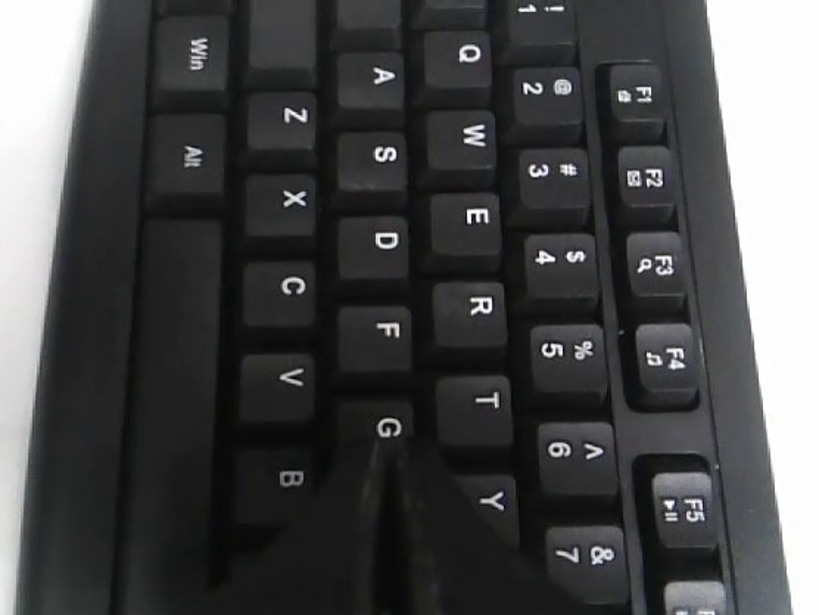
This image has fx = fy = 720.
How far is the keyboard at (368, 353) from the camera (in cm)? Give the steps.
Actual size ≈ 14.3 cm
Opposite edges: (43, 353), (751, 353)
Size in the image = 751 − 43 = 708 px
Distance = focal length × actual size ÷ size in the image = 720 × 14.3 ÷ 708 = 14.5 cm
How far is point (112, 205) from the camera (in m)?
0.15
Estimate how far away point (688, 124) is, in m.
0.16
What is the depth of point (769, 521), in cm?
13.8
